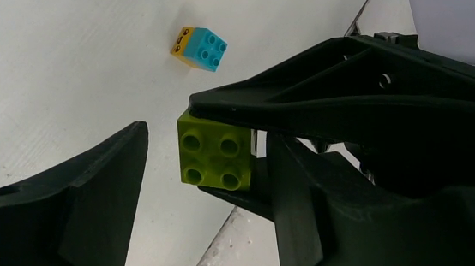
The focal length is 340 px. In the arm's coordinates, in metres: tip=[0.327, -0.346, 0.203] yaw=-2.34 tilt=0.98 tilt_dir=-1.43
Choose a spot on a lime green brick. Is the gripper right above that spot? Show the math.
Lime green brick: at (214, 155)
Going straight down, the gripper lands at: (204, 129)
Offset right in the image ≈ -0.005 m (measured parallel to the ground, though from here the point appears right of the landing spot)
Offset up in the image ≈ -0.008 m
Image right, in the arm's axes = (cos(yaw), sin(yaw)) = (cos(-2.34), sin(-2.34)) = (-0.696, -0.718)
Image up, in the arm's axes = (-sin(yaw), cos(yaw)) = (0.718, -0.696)
Move = offset right · image right + offset up · image up = -0.005 · (-0.696, -0.718) + (-0.008) · (0.718, -0.696) = (-0.002, 0.009) m
Goal = tip + move = (0.327, -0.346) + (-0.002, 0.009) = (0.325, -0.337) m
Length of the move = √((-0.002)² + 0.009²) = 0.009 m
Lined up (within 0.02 m)? 0.009 < 0.02, so yes
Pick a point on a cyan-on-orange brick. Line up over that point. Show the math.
Cyan-on-orange brick: at (200, 47)
Going straight down, the gripper lands at: (204, 129)
Offset right in the image ≈ 0.107 m
Offset up in the image ≈ 0.029 m
Image right, in the arm's axes = (cos(yaw), sin(yaw)) = (cos(-2.34), sin(-2.34)) = (-0.696, -0.718)
Image up, in the arm's axes = (-sin(yaw), cos(yaw)) = (0.718, -0.696)
Move = offset right · image right + offset up · image up = 0.107 · (-0.696, -0.718) + 0.029 · (0.718, -0.696) = (-0.054, -0.097) m
Goal = tip + move = (0.327, -0.346) + (-0.054, -0.097) = (0.273, -0.443) m
Length of the move = √((-0.054)² + (-0.097)²) = 0.111 m
Lined up before the move (within 0.02 m)? 0.111 ≥ 0.02, so no
